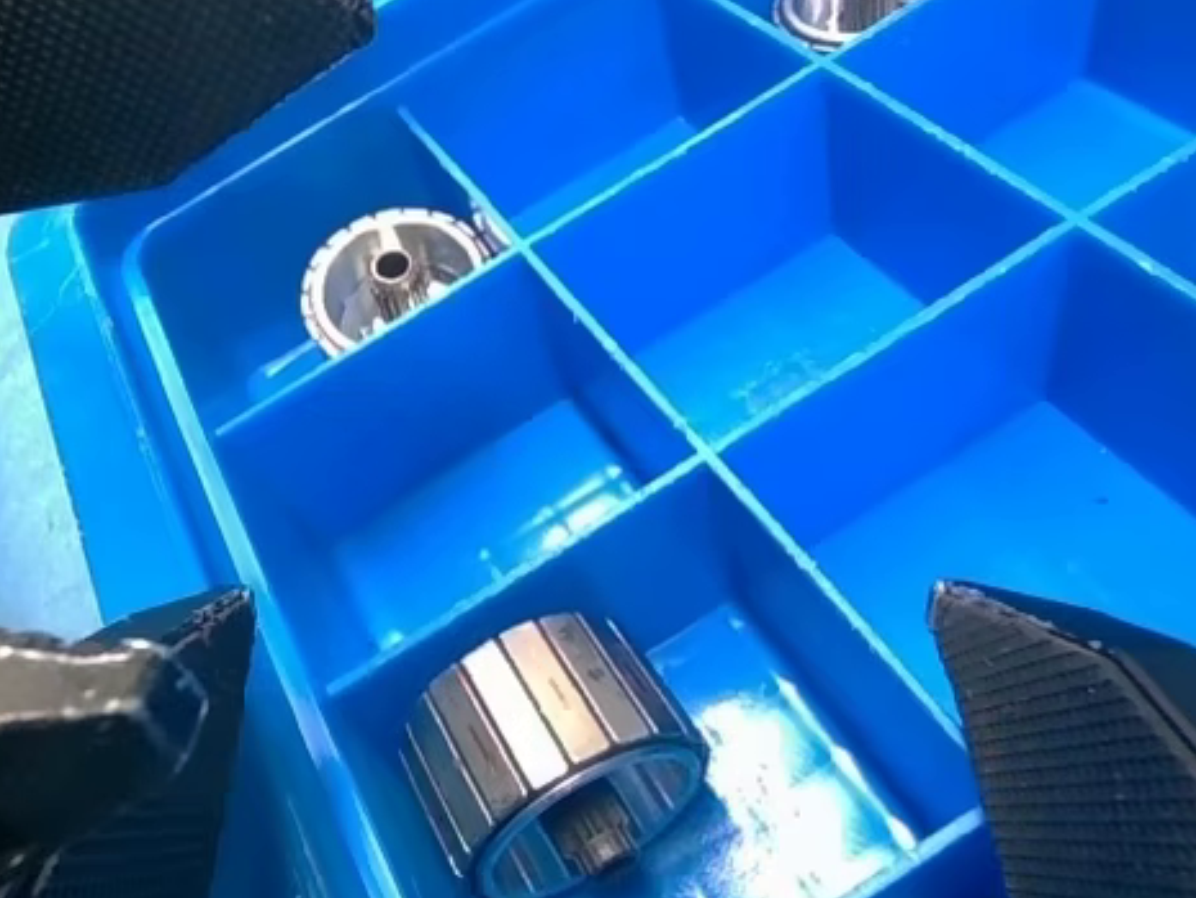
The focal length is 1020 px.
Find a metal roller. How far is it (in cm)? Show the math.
Position in the image: (551, 755)
Opposite edges: (436, 832), (660, 682)
Span in pixels = √((660 − 436)² + (832 − 682)²) = 270 px
Real span ≈ 3.2 cm
Depth = focal length × real span ÷ span in pixels = 1020 × 3.2 ÷ 270 = 12.1 cm
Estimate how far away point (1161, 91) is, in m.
0.17
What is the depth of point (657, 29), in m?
0.19
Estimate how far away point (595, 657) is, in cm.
12.4
